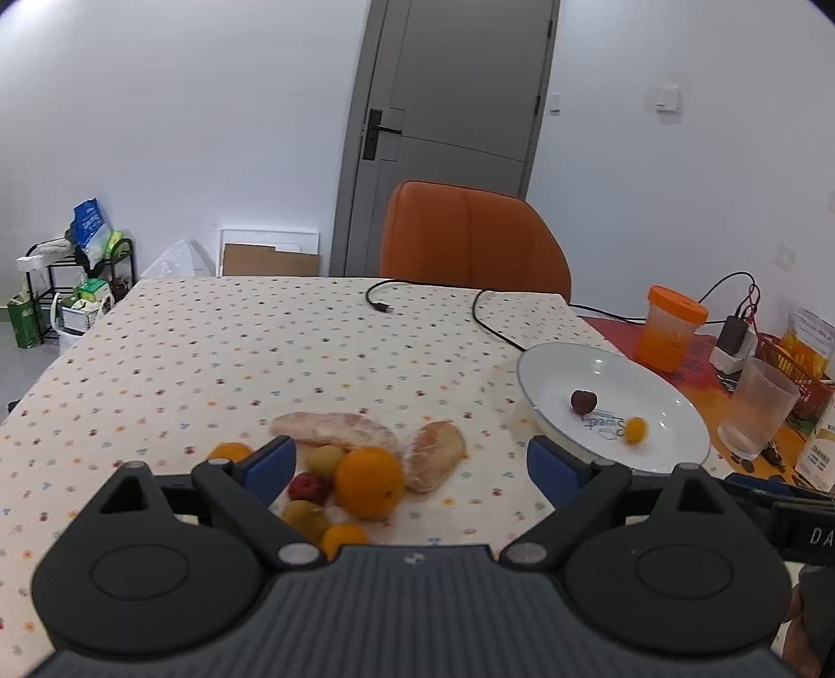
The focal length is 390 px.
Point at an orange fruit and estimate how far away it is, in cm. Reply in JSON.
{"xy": [369, 486], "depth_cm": 20.5}
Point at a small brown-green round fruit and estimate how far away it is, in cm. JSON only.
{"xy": [300, 514], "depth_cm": 18.9}
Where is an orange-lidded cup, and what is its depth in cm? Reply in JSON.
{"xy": [674, 318], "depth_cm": 46.0}
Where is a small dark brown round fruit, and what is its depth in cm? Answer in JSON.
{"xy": [584, 401], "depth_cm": 34.1}
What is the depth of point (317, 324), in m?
0.432
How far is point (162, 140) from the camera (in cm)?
127.5
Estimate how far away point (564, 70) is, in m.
1.327
